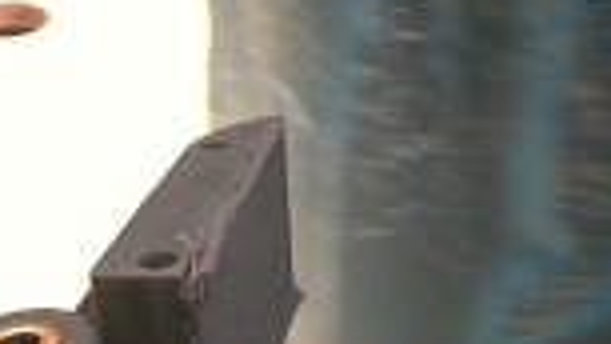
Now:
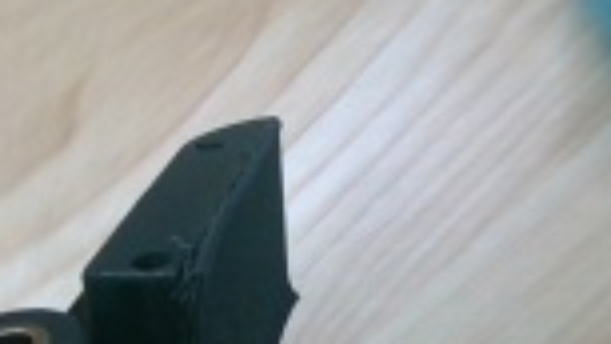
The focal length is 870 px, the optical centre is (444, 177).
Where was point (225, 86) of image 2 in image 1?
out of view
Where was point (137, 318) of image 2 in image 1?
on the gripper
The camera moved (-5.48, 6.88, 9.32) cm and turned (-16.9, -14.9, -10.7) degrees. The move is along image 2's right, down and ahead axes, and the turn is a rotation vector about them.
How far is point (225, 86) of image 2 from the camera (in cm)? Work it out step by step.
Match in image 1: out of view, so can't triangulate
Depth ≈ 19.1 cm
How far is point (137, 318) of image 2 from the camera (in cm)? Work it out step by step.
Match in image 1: it moves with the camera, so can't triangulate
Depth ≈ 7.5 cm
